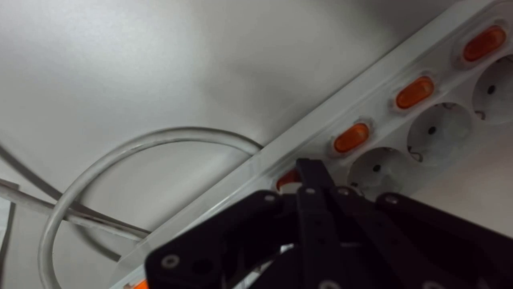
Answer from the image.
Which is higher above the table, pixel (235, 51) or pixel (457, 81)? pixel (457, 81)
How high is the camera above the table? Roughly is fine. around 198 mm
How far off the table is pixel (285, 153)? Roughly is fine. around 37 mm
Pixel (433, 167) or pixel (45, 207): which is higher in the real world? pixel (433, 167)
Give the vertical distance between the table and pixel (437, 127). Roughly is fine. around 29 mm
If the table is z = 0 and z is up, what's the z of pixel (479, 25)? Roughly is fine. around 37 mm
